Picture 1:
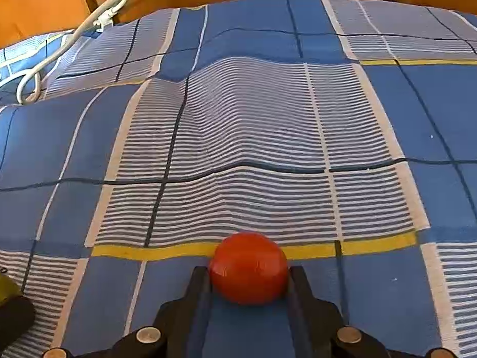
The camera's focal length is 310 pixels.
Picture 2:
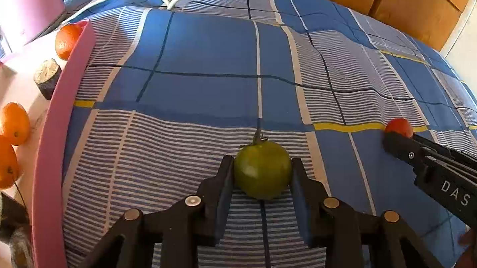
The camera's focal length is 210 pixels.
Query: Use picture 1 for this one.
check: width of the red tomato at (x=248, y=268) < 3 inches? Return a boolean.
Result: true
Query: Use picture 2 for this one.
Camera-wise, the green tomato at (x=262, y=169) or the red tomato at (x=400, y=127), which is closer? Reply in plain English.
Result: The green tomato sits closer.
